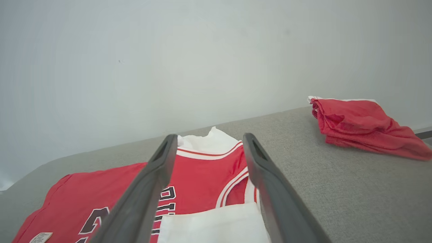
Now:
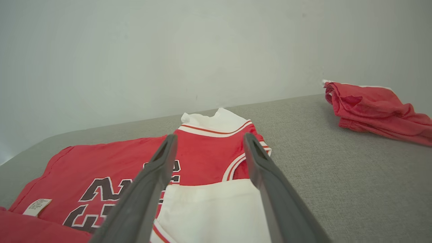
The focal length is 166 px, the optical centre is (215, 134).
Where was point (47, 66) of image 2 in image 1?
[42, 93]
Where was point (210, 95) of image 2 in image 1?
[204, 112]
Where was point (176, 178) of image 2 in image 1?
[171, 206]
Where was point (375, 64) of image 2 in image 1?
[360, 73]
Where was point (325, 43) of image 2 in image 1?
[310, 56]
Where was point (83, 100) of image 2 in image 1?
[79, 124]
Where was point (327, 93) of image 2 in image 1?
[313, 109]
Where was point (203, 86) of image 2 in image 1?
[196, 104]
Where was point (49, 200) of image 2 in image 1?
[50, 234]
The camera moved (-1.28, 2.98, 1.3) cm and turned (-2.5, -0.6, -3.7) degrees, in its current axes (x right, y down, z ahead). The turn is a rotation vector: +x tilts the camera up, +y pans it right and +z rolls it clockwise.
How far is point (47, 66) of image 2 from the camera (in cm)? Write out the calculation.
In image 1: (42, 93)
Lens distortion: too large to triangulate
Depth ≈ 61.7 cm
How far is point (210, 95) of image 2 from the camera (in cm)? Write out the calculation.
In image 1: (204, 112)
Lens distortion: small
Corrected for the turn = (204, 112) rotated by (2.5, 0.6, 3.7) degrees = (207, 104)
Disparity in y = 104 - 95 = 9 px, too small to triangulate
Depth ≈ 63.7 cm
